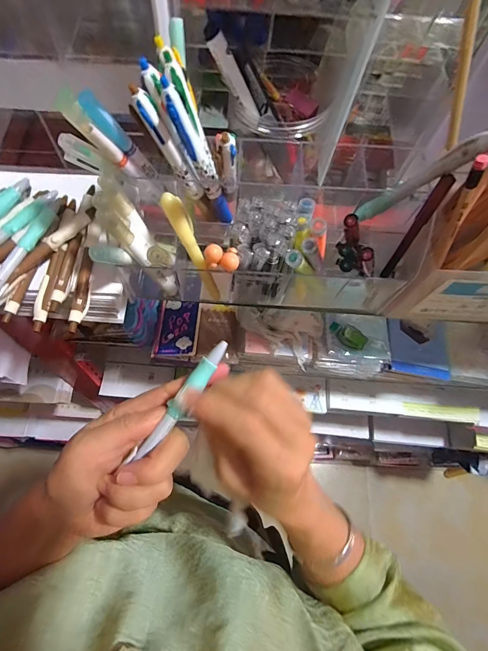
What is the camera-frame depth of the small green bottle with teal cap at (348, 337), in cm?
48.2
